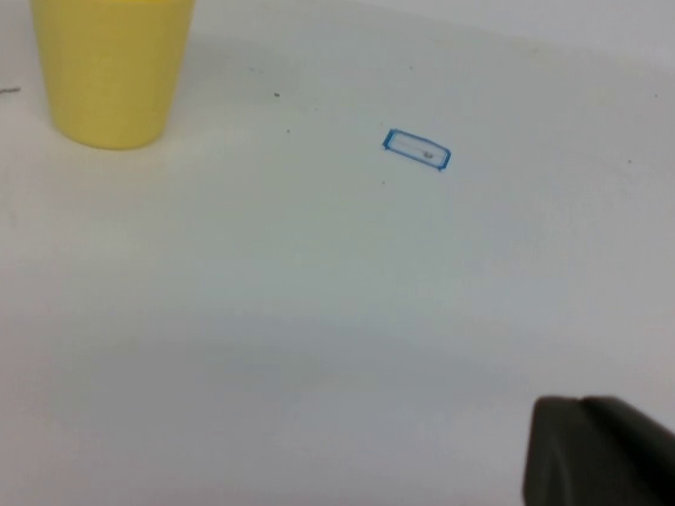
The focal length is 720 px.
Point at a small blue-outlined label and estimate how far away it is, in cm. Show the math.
Location: (402, 143)
Opposite edges: (388, 136), (448, 161)
Size in the image = sqrt((448 - 388)^2 + (161 - 136)^2) = 65 px
Physical size: about 3.5 cm
Depth = focal length * physical size / size in the image = 720 * 3.5 / 65 = 38.8 cm
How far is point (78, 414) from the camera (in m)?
0.240
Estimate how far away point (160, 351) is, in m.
0.264
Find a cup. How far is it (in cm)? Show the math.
Location: (111, 12)
Opposite edges: (39, 51), (184, 51)
Size in the image = 184 - 39 = 145 px
Physical size: about 6.0 cm
Depth = focal length * physical size / size in the image = 720 * 6.0 / 145 = 29.8 cm
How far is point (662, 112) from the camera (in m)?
0.483
